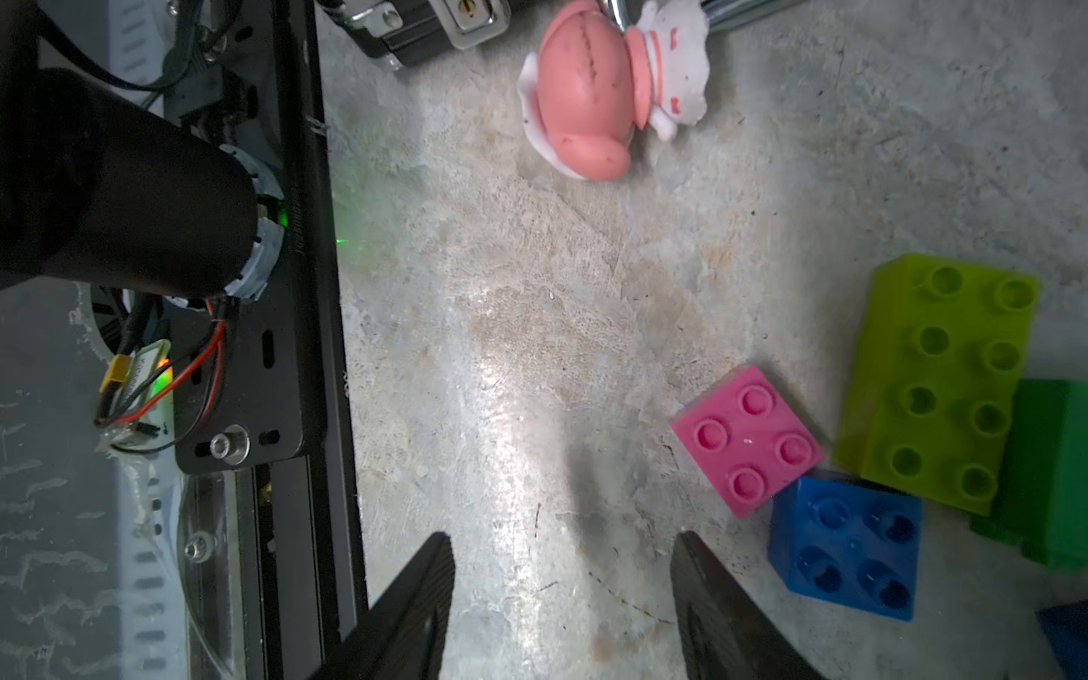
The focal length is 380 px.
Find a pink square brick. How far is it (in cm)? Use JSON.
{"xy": [746, 439], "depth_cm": 11.4}
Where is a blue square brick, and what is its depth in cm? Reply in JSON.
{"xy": [846, 547], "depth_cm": 10.8}
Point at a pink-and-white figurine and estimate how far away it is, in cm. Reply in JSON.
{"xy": [595, 89], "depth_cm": 11.9}
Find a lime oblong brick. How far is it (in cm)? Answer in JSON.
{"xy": [943, 377], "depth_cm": 10.6}
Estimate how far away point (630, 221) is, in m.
0.148
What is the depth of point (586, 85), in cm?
12.0
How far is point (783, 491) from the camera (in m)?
0.123
